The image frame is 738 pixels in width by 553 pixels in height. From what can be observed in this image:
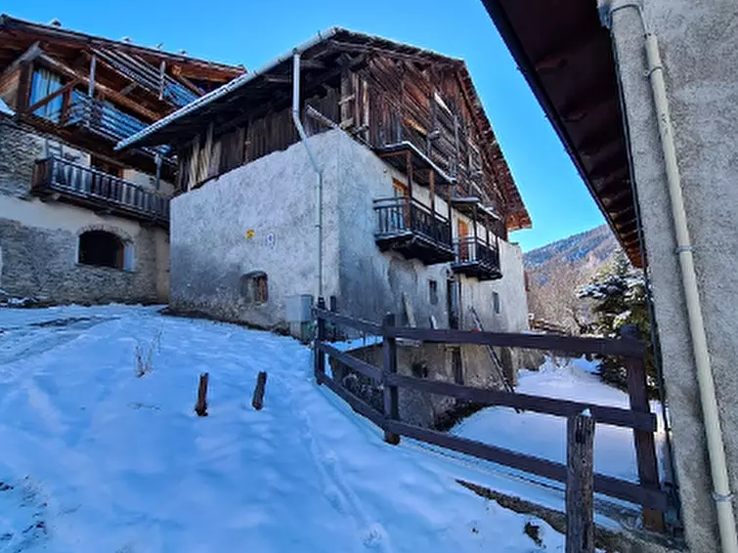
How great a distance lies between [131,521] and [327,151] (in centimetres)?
894

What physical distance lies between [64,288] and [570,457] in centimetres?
1620

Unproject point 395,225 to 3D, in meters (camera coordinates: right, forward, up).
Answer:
(0.74, 11.28, 1.40)

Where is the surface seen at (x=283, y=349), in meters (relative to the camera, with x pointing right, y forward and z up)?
(-1.66, 8.31, -1.44)

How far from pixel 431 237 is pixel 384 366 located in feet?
27.1

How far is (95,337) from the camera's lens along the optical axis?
22.6ft

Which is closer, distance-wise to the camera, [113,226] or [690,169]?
[690,169]

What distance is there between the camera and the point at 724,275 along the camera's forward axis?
7.17 ft

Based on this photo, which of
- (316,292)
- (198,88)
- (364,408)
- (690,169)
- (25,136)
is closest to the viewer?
(690,169)

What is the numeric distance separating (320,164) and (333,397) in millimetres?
6753

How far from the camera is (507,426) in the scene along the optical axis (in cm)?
999

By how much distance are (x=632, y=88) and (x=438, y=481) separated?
300cm

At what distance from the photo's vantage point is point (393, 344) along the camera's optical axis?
409 centimetres

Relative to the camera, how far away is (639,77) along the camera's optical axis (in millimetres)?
2572

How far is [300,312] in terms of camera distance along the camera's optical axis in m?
9.72

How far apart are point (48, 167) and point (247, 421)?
1337 cm

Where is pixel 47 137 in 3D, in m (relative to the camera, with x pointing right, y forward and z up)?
(-10.76, 14.54, 4.68)

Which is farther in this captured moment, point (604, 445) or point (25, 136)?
point (25, 136)

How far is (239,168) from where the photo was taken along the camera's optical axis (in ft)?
40.9

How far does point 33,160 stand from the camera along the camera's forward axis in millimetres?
13829

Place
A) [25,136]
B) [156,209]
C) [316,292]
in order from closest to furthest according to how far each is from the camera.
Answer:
1. [316,292]
2. [25,136]
3. [156,209]

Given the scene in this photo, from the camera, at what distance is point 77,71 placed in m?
15.8

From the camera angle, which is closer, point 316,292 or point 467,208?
point 316,292
